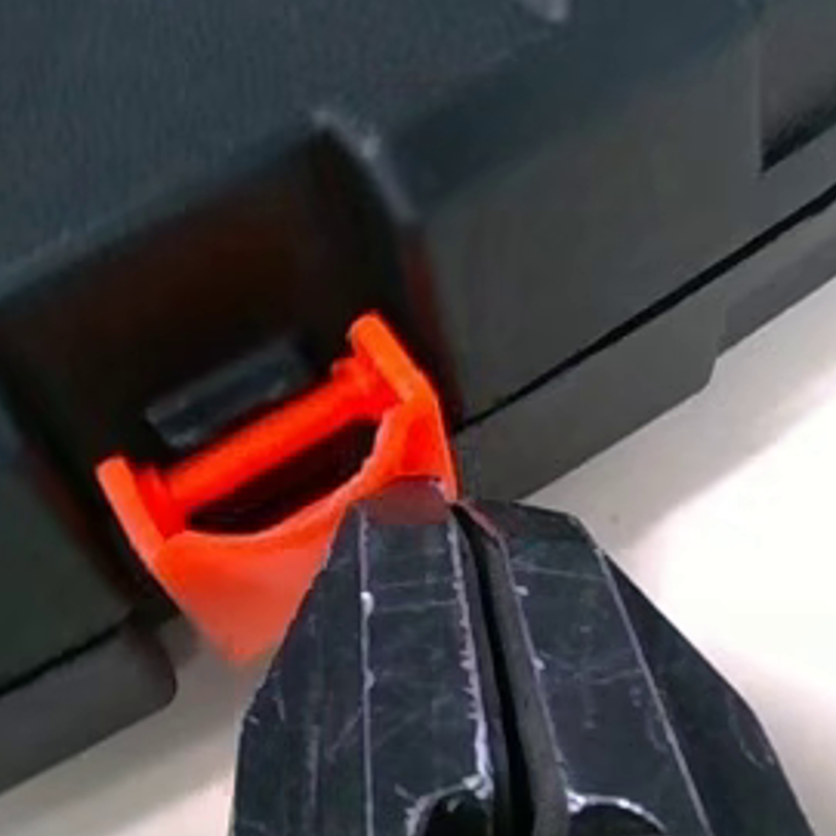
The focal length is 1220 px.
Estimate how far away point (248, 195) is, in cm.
9.7
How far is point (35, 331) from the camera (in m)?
0.096
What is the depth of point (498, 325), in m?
0.109
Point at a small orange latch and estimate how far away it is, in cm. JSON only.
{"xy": [242, 584], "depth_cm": 10.1}
